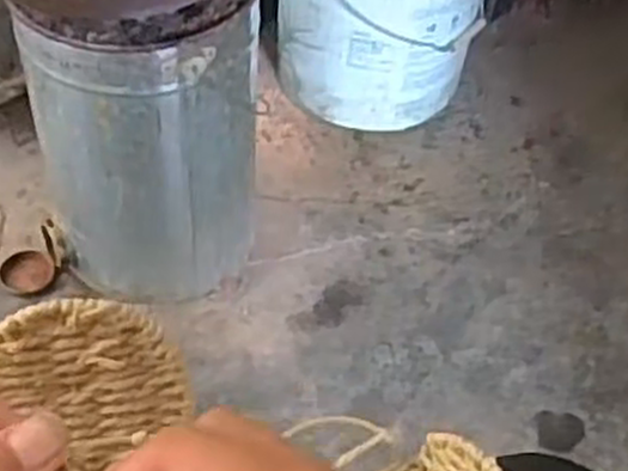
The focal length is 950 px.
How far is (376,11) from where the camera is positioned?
3.844 feet

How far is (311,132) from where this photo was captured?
1.32m

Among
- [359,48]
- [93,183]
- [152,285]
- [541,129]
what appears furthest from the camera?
[541,129]

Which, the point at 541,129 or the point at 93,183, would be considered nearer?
the point at 93,183

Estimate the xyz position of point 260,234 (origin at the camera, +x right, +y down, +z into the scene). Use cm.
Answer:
(-6.8, 0.0, 118.9)

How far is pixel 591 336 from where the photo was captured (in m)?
1.12

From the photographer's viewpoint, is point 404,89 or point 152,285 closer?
point 152,285

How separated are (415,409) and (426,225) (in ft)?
0.90

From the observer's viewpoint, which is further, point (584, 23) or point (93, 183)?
point (584, 23)

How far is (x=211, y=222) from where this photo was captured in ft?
3.46

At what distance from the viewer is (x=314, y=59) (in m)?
1.26

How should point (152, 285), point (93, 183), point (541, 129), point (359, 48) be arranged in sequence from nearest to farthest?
1. point (93, 183)
2. point (152, 285)
3. point (359, 48)
4. point (541, 129)

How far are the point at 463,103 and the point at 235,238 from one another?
1.449ft

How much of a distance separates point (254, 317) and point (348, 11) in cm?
38.5

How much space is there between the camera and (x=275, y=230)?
3.934 feet

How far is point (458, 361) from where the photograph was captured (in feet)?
3.59

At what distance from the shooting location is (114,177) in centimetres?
96.5

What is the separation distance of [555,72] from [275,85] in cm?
40.6

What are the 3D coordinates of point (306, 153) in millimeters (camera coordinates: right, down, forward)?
(-11, -109, 1294)

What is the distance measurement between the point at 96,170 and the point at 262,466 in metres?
0.73

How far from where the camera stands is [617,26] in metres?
1.48

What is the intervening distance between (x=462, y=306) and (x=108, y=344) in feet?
2.51

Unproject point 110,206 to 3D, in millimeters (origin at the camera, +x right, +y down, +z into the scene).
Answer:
(-216, -30, 1000)
